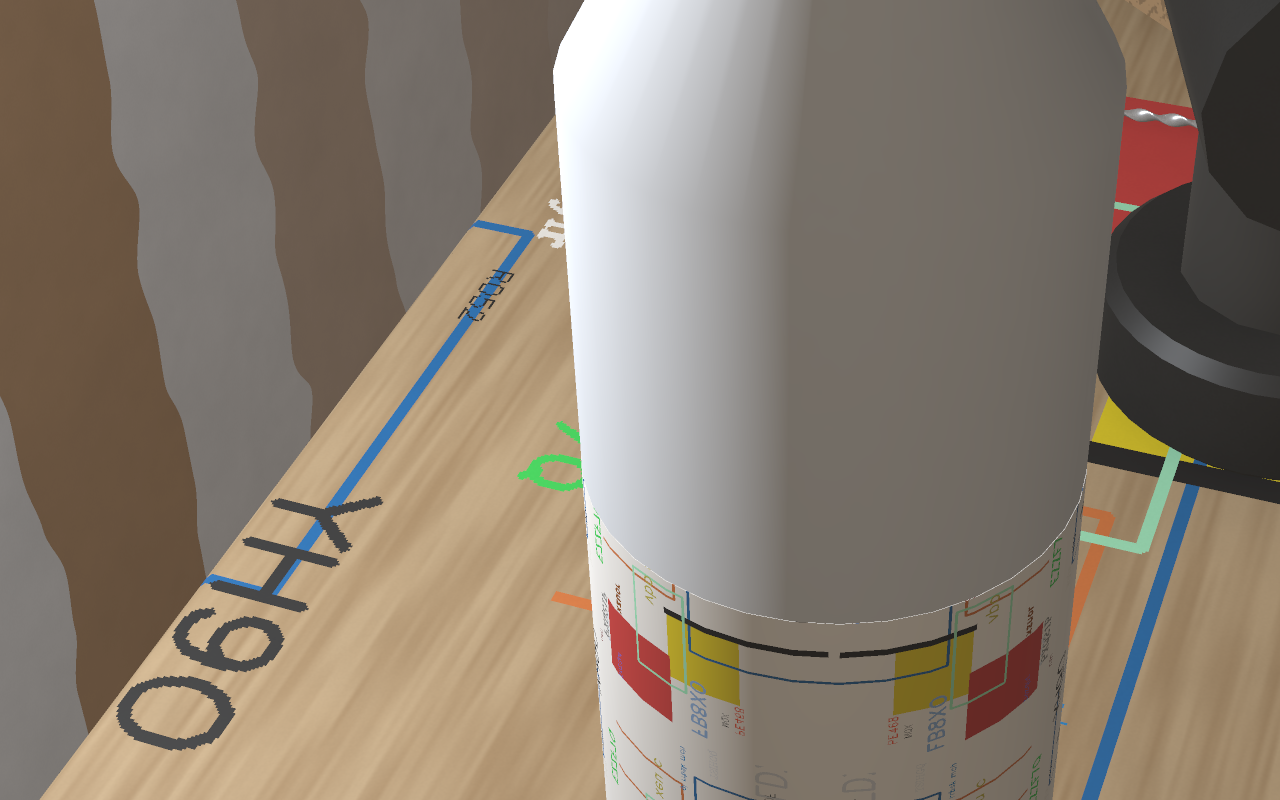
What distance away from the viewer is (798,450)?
364 millimetres

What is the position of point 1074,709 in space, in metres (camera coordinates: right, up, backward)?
(0.105, -0.074, -0.578)

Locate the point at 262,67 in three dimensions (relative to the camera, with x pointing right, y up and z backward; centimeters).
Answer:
(-18.7, 16.5, -119.0)

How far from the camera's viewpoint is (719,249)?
0.34 metres

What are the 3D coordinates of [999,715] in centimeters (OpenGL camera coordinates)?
(6.2, -5.4, -41.4)

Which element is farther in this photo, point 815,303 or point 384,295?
point 384,295

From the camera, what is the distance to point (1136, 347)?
637 mm

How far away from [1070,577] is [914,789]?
0.150ft

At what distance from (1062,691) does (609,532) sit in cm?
9.7

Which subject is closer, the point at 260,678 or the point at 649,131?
the point at 649,131

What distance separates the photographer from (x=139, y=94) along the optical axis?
3.571 feet

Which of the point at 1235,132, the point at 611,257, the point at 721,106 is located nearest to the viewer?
the point at 721,106

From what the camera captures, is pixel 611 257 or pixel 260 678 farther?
pixel 260 678

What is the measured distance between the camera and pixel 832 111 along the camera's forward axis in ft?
1.09

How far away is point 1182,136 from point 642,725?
0.40m

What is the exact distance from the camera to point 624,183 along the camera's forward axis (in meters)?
0.35

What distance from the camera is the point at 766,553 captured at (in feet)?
1.25

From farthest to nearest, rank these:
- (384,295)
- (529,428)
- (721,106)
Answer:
(384,295) → (529,428) → (721,106)

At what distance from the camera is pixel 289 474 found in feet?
2.15

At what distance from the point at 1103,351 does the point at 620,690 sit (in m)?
0.27

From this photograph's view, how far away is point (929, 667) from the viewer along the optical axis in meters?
0.40

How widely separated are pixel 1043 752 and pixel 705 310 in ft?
0.43
